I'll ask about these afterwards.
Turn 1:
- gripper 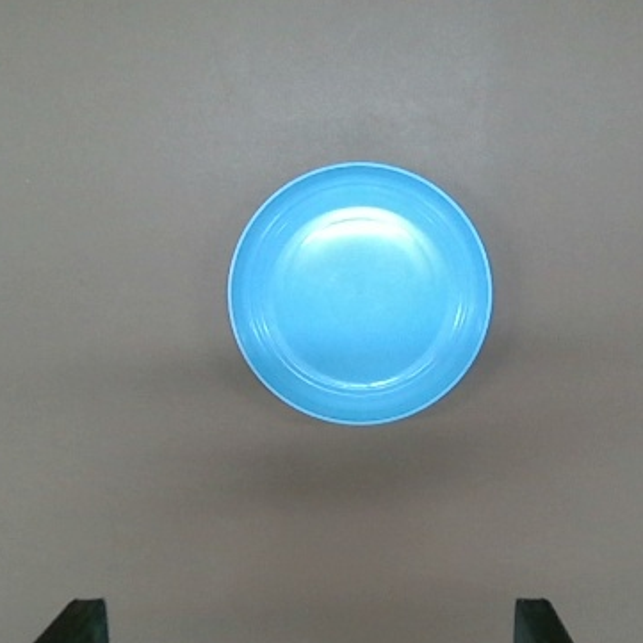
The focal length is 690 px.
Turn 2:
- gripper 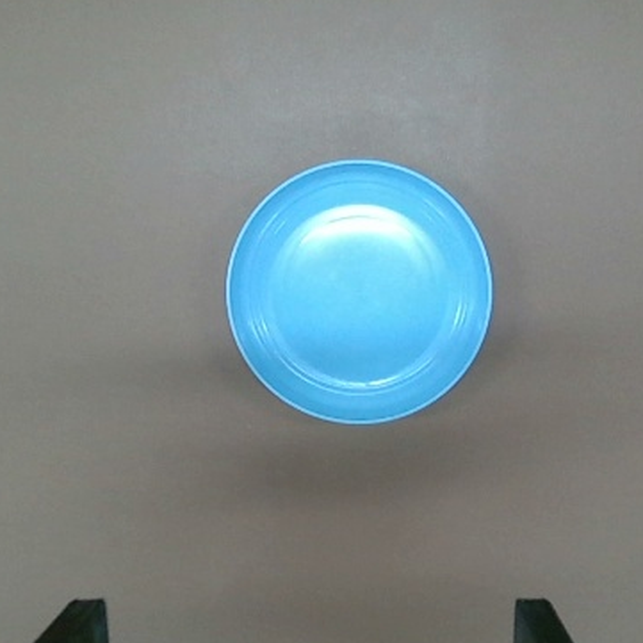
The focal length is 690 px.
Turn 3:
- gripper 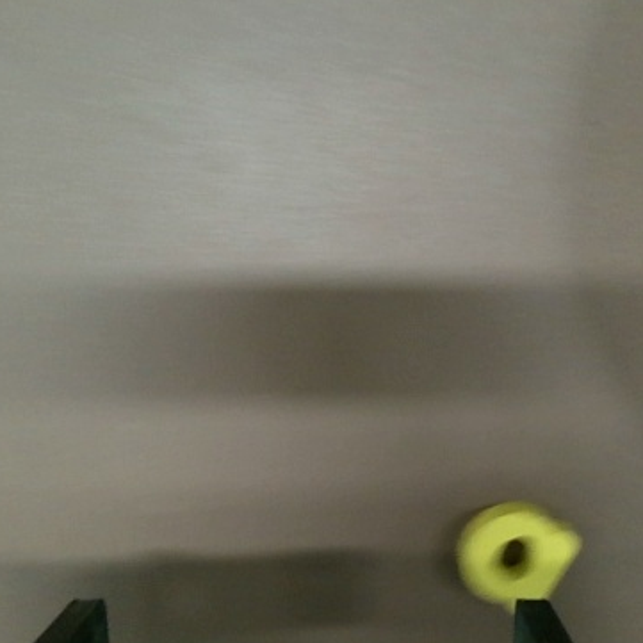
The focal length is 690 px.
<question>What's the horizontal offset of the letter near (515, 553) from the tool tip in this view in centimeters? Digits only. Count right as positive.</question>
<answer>5.3</answer>
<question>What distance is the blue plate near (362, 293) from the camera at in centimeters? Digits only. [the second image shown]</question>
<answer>53.6</answer>
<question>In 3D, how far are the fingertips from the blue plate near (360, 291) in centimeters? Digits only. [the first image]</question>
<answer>39.1</answer>
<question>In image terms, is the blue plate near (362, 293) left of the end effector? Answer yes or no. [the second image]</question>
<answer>No.</answer>
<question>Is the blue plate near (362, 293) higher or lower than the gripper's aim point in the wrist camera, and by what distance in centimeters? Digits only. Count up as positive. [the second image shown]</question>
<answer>7.6</answer>
